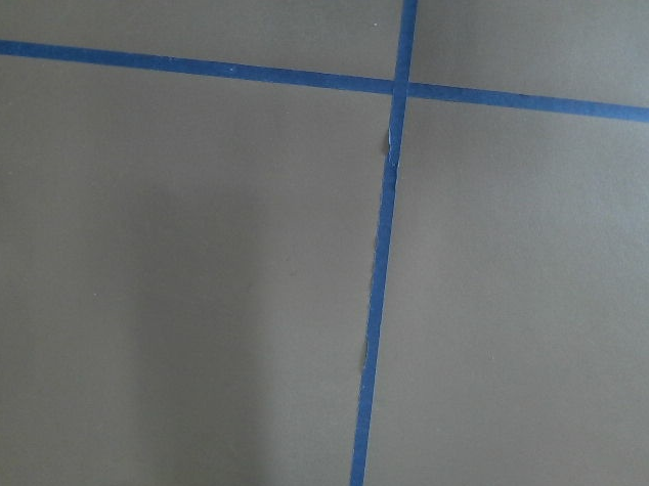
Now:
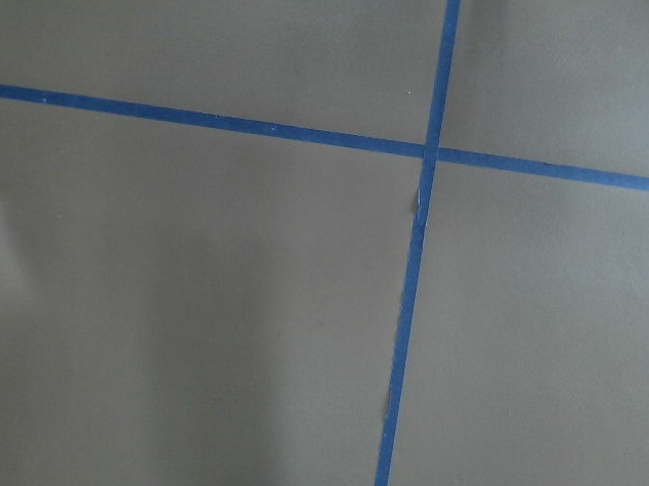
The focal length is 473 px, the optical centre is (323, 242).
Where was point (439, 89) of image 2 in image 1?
[407, 19]
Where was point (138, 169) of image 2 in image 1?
[91, 119]
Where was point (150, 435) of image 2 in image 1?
[121, 397]
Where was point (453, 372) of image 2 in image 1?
[433, 319]
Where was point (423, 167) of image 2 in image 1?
[393, 104]
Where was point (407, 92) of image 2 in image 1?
[373, 24]
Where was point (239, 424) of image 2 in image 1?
[212, 381]
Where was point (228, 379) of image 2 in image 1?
[199, 335]
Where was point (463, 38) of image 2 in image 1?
out of view
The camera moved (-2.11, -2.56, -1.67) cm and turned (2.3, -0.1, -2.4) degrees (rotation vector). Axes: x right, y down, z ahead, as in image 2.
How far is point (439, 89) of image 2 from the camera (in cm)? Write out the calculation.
In image 1: (407, 19)
Lens distortion: small
With the camera's turn undone = (407, 19) rotated by (-2.3, 0.1, 2.4) degrees = (415, 45)
Parallax in y = 45 − 89 = -44 px
Pixels from centre = 45 − 242 = -197 px
Depth = (focal length × move down − pixels from centre × move ahead) / parallax = (473 × (-2.56) − (-197) × (-1.67)) / (-44) = (-1210.88 − 328.99) / (-44) = -1539.87 / (-44) = 35.0 cm
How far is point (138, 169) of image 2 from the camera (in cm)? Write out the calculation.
In image 1: (91, 119)
Lens distortion: small
With the camera's turn undone = (91, 119) rotated by (-2.3, 0.1, 2.4) degrees = (99, 130)
Parallax in x = 99 − 138 = -39 px
Pixels from centre = 99 − 323 = -224 px
Depth = (focal length × move right − pixels from centre × move ahead) / parallax = (473 × (-2.11) − (-224) × (-1.67)) / (-39) = (-998.03 − 374.08) / (-39) = -1372.11 / (-39) = 35.2 cm
